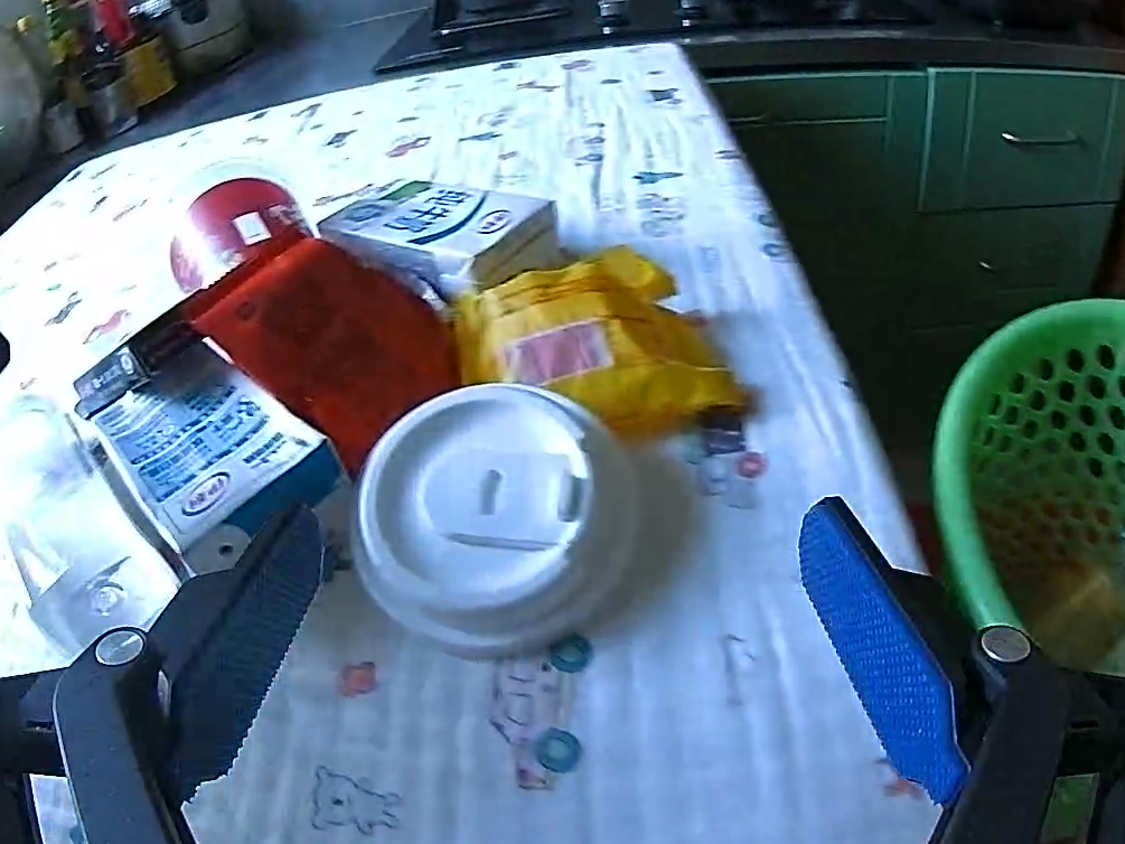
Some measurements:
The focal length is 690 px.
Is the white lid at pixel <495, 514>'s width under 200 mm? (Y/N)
Y

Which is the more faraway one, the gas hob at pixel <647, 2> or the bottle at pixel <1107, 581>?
The gas hob

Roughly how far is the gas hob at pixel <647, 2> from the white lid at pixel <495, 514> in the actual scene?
927 mm

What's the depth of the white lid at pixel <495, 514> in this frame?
198 mm

